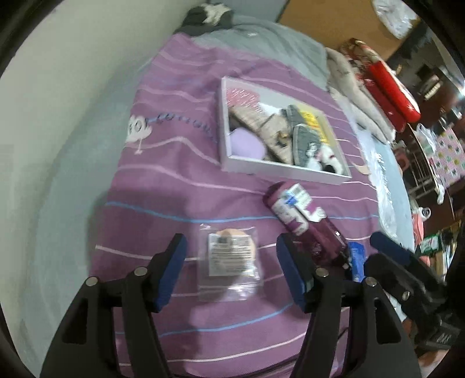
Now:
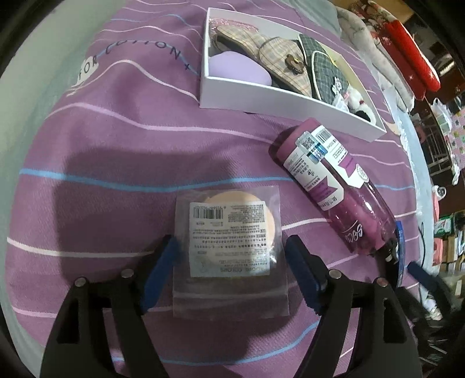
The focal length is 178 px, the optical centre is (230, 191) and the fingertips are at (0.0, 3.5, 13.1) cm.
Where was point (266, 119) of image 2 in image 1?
[262, 178]
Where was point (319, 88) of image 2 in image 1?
[297, 155]
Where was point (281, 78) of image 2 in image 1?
[272, 149]
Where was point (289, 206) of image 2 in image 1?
[272, 234]
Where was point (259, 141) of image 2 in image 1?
[256, 194]
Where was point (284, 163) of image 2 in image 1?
[271, 207]
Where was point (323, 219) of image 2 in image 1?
[296, 241]
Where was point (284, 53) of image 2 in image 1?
[276, 130]
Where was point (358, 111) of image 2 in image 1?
[327, 165]
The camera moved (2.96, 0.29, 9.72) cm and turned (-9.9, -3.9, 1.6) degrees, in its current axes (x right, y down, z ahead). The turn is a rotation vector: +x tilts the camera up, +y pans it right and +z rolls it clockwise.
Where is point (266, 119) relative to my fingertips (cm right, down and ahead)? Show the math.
Same point in image 1: (262, 178)
Lens distortion: too large to triangulate
Depth by eye ≈ 15.9 cm
Right of the camera ≈ 3.5 cm
Down from the camera ≈ -6.9 cm
From the fingertips = (right, down, depth) − fingertips = (3.5, -6.9, 15.9) − (0.0, 3.5, 13.1) = (3.5, -10.4, 2.8) cm
Is that point where the fingertips would close? no
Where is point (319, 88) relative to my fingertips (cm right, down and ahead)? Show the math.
Same point in image 1: (297, 155)
Lens distortion: too large to triangulate
Depth by eye ≈ 14.6 cm
Right of the camera ≈ 9.3 cm
Down from the camera ≈ -10.8 cm
From the fingertips = (right, down, depth) − fingertips = (9.3, -10.8, 14.6) − (0.0, 3.5, 13.1) = (9.3, -14.3, 1.5) cm
Is that point where the fingertips would close? no
